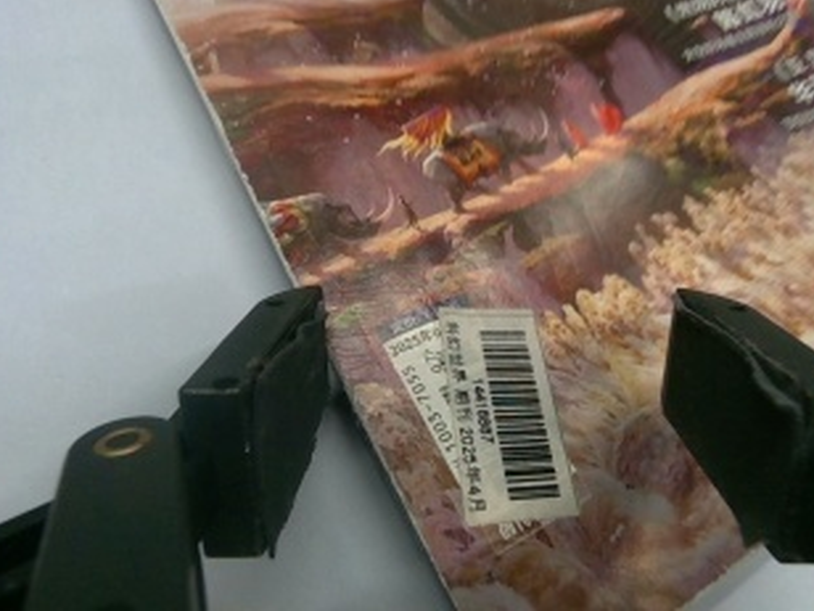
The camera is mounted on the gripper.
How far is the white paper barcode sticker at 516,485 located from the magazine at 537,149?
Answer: 7.7 cm
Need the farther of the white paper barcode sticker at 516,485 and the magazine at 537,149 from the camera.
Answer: the magazine
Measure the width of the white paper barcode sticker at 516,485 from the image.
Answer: 1.7 cm
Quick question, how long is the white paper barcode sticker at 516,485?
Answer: 3.4 cm
